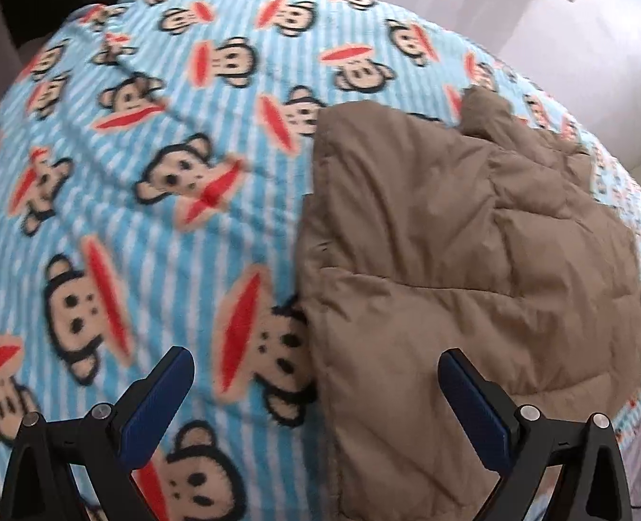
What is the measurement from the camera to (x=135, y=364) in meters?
0.134

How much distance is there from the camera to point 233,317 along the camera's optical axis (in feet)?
0.524

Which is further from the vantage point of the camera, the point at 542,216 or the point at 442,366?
the point at 542,216

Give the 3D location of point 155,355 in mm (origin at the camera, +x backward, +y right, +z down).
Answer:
(-140, -94, 54)

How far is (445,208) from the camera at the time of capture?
0.484 feet

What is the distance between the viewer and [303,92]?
230mm

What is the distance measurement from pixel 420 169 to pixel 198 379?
17.5 cm

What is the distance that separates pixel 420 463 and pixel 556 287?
124 millimetres

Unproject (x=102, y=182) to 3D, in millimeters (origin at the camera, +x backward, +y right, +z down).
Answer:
(-158, -155, -57)

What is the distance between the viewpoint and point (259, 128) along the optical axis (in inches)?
8.16

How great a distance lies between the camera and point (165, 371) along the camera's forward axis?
8.0cm

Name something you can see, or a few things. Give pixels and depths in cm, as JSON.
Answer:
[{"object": "blanket", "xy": [131, 188], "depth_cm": 16.3}]

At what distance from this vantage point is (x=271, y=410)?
14.8 cm

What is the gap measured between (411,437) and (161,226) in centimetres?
18.4

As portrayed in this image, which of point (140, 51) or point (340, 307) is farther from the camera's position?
point (140, 51)

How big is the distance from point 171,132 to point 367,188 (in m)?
0.154

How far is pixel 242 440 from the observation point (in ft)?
0.450

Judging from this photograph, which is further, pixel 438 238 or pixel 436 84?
pixel 436 84
